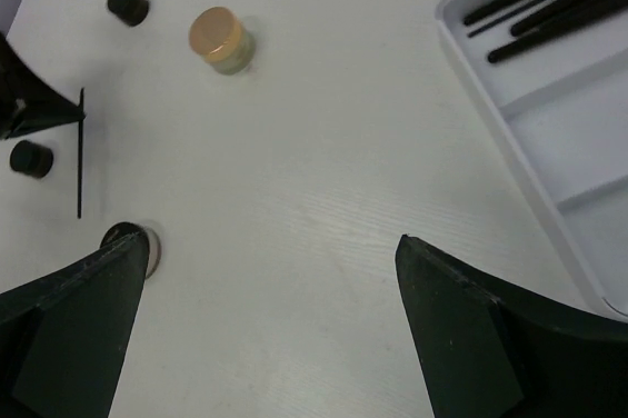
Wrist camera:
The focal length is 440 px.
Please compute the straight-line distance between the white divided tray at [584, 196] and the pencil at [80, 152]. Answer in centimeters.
52.4
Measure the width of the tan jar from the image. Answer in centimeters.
7.0
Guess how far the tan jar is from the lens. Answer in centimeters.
44.1
